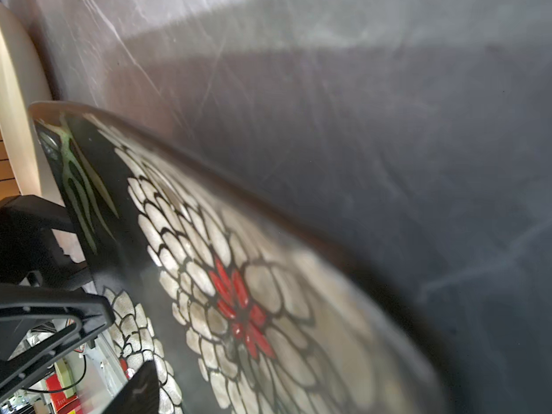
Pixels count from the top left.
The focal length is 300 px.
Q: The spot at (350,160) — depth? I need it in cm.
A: 8.0
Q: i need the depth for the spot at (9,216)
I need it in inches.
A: 6.7
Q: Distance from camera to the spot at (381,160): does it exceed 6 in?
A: no
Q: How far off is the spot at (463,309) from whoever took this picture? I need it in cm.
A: 7.1
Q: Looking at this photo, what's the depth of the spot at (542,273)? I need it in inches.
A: 2.4
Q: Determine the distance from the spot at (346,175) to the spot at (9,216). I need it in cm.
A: 20.6
